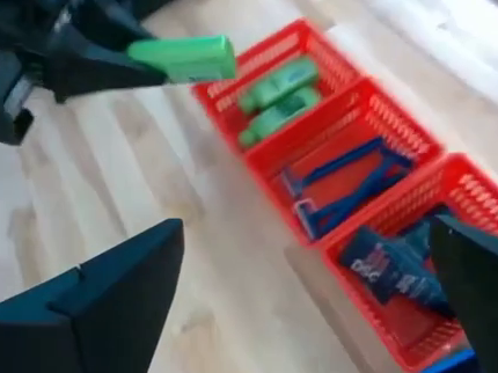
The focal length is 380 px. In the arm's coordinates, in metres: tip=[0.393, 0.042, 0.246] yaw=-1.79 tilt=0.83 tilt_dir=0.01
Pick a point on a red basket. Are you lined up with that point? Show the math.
Red basket: at (418, 334)
Where the gripper would land if it went straight down: (356, 309)
Gap right in the picture ≈ 0.049 m
Gap up in the picture ≈ -0.016 m
Picture right, in the arm's axes = (cos(yaw), sin(yaw)) = (cos(-1.79), sin(-1.79)) = (-0.217, -0.976)
Picture up, in the arm's axes = (-sin(yaw), cos(yaw)) = (0.976, -0.217)
Move = gap right · picture right + gap up · picture up = 0.049 · (-0.217, -0.976) + (-0.016) · (0.976, -0.217) = (-0.026, -0.044) m
Goal = tip + move = (0.393, 0.042) + (-0.026, -0.044) = (0.367, -0.002) m
Length of the move = √((-0.026)² + (-0.044)²) = 0.051 m
Lined up (within 0.02 m)? 0.051 ≥ 0.02, so no
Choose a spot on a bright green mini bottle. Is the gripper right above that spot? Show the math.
Bright green mini bottle: at (195, 59)
Where the gripper would land if it went straight down: (356, 309)
Gap right in the picture ≈ -0.092 m
Gap up in the picture ≈ 0.157 m
Picture right, in the arm's axes = (cos(yaw), sin(yaw)) = (cos(-1.79), sin(-1.79)) = (-0.217, -0.976)
Picture up, in the arm's axes = (-sin(yaw), cos(yaw)) = (0.976, -0.217)
Move = gap right · picture right + gap up · picture up = -0.092 · (-0.217, -0.976) + 0.157 · (0.976, -0.217) = (0.173, 0.056) m
Goal = tip + move = (0.393, 0.042) + (0.173, 0.056) = (0.566, 0.098) m
Length of the move = √(0.173² + 0.056²) = 0.182 m
Lined up (within 0.02 m)? 0.182 ≥ 0.02, so no
